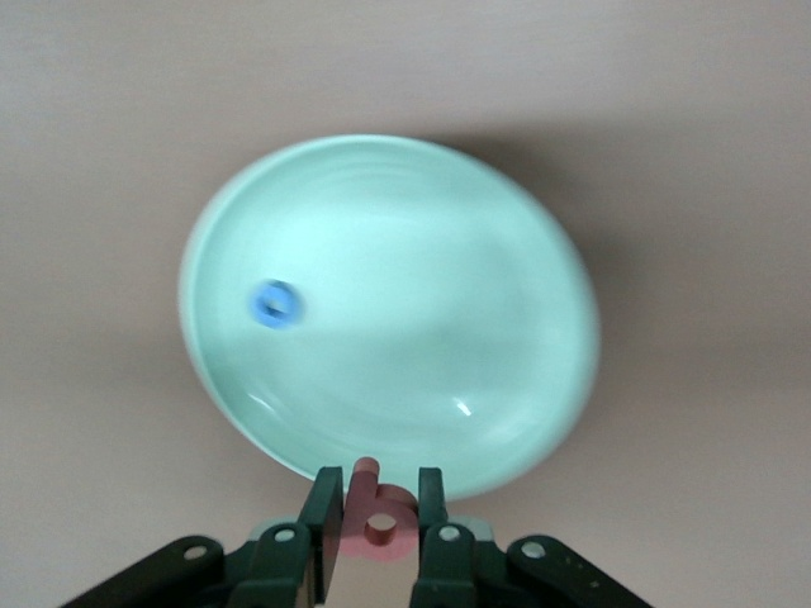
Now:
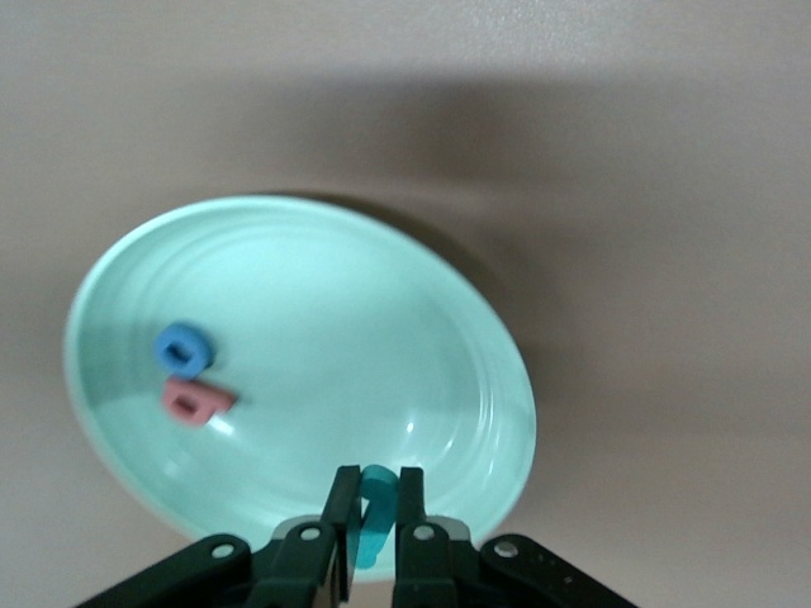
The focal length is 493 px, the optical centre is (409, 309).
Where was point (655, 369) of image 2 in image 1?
[679, 264]
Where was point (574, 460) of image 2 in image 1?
[616, 364]
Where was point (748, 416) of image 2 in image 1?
[771, 301]
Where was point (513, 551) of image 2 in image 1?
on the gripper
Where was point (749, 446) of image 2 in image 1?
[777, 332]
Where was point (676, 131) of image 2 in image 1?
[669, 43]
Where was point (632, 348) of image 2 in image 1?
[656, 247]
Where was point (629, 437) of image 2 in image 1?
[664, 335]
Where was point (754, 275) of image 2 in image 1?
[756, 164]
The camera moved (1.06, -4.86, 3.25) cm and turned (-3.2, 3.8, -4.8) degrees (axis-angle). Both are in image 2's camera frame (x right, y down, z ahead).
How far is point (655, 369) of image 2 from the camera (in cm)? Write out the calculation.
Match in image 1: (679, 264)
Lens distortion: small
Corrected for the turn = (679, 264) rotated by (3.2, -3.8, 4.8) degrees = (643, 259)
Disparity in y = 259 - 369 = -110 px
Pixels from centre = 259 - 309 = -50 px
Depth = (focal length * move down - pixels from centre * move ahead) / disparity = (493 * (-4.86) - (-50) * 3.25) / (-110) = (-2395.98 - (-162.5)) / (-110) = -2233.48 / (-110) = 20.3 cm
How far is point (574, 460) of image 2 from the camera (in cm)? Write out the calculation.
Match in image 1: (616, 364)
Lens distortion: small
Corrected for the turn = (616, 364) rotated by (3.2, -3.8, 4.8) degrees = (574, 351)
Disparity in y = 351 - 460 = -109 px
Pixels from centre = 351 - 309 = 42 px
Depth = (focal length * move down - pixels from centre * move ahead) / disparity = (493 * (-4.86) - 42 * 3.25) / (-109) = (-2395.98 - 136.5) / (-109) = -2532.48 / (-109) = 23.2 cm
